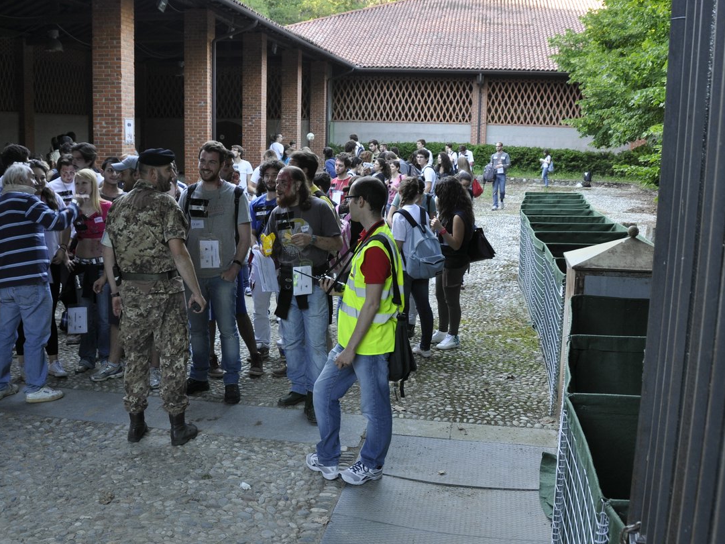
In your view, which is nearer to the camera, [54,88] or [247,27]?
[247,27]

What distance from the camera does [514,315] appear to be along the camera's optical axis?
10147mm

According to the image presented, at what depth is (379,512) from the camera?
4694 mm

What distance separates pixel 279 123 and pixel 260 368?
25.2 m

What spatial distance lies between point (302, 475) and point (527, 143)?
31.3 meters

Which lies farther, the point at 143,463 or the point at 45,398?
the point at 45,398

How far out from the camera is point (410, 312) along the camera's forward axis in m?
8.85

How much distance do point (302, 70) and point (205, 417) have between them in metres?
27.8

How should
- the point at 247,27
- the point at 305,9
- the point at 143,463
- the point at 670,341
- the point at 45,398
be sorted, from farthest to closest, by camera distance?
the point at 305,9, the point at 247,27, the point at 45,398, the point at 143,463, the point at 670,341

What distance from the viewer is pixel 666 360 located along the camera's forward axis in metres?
1.98

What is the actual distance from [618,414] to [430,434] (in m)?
2.70

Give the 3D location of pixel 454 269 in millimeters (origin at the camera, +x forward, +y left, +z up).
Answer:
(8072, -874, 25)

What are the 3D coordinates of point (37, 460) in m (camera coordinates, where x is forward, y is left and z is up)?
(5.25, 2.04, -1.18)

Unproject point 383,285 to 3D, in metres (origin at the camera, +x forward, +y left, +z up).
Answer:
(4.66, -0.12, -0.07)

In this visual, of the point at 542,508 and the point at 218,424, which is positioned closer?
the point at 542,508

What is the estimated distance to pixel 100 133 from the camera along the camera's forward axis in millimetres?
15760

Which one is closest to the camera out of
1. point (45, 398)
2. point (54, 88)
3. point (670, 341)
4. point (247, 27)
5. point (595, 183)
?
point (670, 341)

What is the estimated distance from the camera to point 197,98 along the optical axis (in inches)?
773

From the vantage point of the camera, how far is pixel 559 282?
22.8ft

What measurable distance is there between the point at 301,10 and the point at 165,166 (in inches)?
2123

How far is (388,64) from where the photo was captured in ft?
112

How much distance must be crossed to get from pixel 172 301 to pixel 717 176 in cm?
443

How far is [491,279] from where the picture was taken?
12654 millimetres
